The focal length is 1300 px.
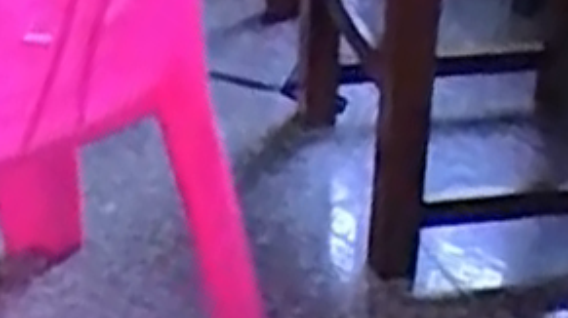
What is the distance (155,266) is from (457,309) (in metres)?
0.34

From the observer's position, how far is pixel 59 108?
2.839ft

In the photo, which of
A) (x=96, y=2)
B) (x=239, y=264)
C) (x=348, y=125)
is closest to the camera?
(x=96, y=2)

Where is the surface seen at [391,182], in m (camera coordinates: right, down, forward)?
(0.122, 0.026, 1.468)

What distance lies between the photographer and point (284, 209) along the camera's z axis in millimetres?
1547

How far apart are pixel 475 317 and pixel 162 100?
508mm

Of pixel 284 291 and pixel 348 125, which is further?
pixel 348 125

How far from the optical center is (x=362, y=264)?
57.92 inches

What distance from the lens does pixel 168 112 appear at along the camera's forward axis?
1.01 m

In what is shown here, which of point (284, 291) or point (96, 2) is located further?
point (284, 291)

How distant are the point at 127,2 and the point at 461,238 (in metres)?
0.66

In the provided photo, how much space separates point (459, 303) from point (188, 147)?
1.457ft

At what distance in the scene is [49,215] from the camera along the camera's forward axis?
4.608 ft

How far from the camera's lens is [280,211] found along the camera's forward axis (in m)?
1.55

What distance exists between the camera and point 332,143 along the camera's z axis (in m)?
1.62

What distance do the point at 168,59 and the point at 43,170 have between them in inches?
18.70

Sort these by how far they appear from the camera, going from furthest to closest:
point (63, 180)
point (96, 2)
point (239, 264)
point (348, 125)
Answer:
point (348, 125)
point (63, 180)
point (239, 264)
point (96, 2)

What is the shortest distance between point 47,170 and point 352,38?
382 mm

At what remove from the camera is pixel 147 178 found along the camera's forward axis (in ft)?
5.22

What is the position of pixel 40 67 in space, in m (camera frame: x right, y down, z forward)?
(-0.157, -0.059, 0.840)

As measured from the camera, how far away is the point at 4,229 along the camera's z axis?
1443 mm

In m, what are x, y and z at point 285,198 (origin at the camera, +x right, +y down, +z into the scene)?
(0.002, 0.046, 1.547)

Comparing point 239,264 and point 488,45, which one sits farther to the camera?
point 488,45
